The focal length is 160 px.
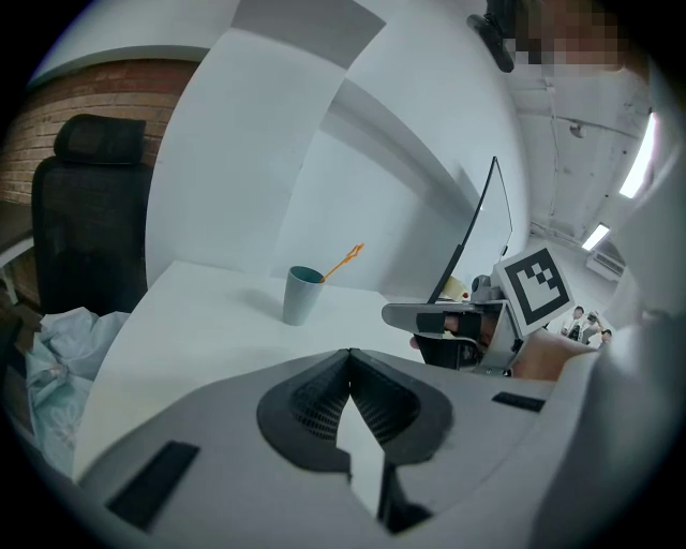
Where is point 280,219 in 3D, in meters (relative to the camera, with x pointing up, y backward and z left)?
(0.155, -0.438, 0.187)

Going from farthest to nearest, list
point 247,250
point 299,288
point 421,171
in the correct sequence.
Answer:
point 421,171 → point 247,250 → point 299,288

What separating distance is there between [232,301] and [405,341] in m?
0.480

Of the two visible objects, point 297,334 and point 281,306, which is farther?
point 281,306

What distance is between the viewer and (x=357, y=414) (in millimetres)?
202

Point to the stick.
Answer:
(345,261)

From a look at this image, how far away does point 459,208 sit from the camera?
1053mm

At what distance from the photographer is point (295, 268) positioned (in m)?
0.337

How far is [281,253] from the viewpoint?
0.656m

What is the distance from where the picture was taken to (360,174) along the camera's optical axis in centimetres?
64.9

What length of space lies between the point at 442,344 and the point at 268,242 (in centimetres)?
47.9

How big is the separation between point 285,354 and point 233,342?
0.095 meters

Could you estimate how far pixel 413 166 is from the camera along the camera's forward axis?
0.736 metres

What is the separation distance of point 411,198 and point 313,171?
1.833ft

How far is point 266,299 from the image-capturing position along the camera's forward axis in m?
0.384

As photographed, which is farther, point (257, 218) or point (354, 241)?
point (354, 241)

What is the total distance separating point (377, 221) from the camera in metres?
0.797

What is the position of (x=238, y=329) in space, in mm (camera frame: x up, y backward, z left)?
(-108, -263, 200)

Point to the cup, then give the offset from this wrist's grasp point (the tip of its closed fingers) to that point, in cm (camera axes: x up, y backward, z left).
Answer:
(301, 295), offset (0.9, -19.7, 9.2)
